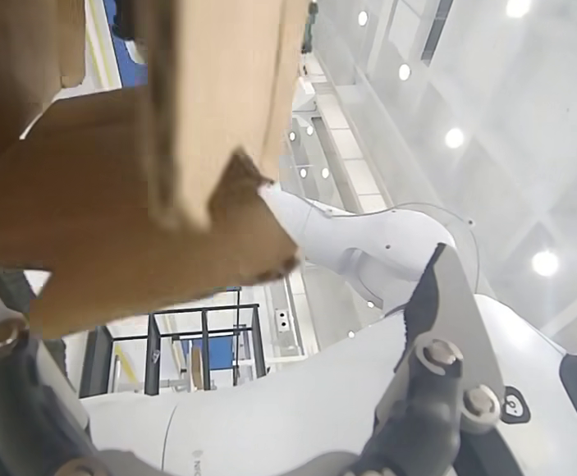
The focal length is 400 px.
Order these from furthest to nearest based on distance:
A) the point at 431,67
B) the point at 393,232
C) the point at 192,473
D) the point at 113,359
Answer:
the point at 431,67, the point at 113,359, the point at 393,232, the point at 192,473

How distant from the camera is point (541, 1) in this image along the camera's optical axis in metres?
3.97

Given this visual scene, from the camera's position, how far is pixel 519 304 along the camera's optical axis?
4.84m

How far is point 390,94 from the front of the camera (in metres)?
5.99

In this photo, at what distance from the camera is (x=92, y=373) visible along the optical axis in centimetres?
222.8

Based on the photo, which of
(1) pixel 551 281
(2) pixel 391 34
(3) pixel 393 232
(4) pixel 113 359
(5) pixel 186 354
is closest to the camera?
(3) pixel 393 232

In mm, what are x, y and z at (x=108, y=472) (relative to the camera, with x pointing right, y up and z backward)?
(-28, -37, -58)

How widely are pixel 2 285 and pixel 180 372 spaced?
12.329 ft

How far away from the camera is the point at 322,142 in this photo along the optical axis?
258.48 inches

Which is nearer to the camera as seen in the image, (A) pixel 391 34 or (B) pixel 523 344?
(B) pixel 523 344

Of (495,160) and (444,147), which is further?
(444,147)

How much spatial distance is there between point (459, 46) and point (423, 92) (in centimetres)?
71.0

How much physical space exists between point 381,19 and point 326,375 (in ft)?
21.09

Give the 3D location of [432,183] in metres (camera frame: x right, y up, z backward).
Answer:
(1.919, 0.737, -5.569)

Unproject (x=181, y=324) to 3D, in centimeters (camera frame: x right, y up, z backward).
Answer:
(-96.0, -78.5, -347.7)

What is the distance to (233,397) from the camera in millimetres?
467

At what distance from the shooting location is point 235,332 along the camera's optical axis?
356.9 cm

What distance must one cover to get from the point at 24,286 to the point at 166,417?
1.403 ft

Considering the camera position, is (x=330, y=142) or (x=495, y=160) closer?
(x=495, y=160)

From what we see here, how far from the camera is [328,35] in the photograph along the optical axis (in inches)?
266.51

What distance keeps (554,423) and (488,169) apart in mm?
5034

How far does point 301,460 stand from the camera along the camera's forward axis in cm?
38.4

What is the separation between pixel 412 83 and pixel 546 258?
271.9 cm
